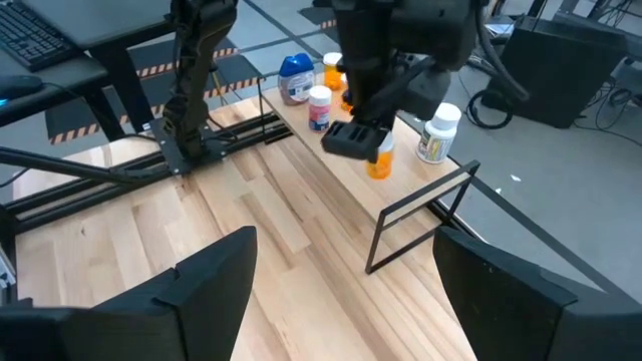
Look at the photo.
The distance separating the surface at column 287, row 187 and the surface at column 67, row 272 is roughly 0.4 meters.
The surface at column 543, row 134 appears at a camera distance of 2.2 meters.
The depth of the surface at column 526, row 63 is 2.0 meters.
Straight-line distance, the surface at column 526, row 63 to the surface at column 559, row 134: 0.5 meters.
In the real scene, the surface at column 38, row 122 and the surface at column 543, row 134 are separated by 3.3 meters, point to point.
The distance from the camera to the surface at column 38, row 122 is 2.1 meters.
In camera coordinates, the surface at column 559, row 134 has a depth of 2.2 meters.
Along the optical axis, the surface at column 81, row 65 is offset behind the surface at column 287, row 187 by 0.2 meters.
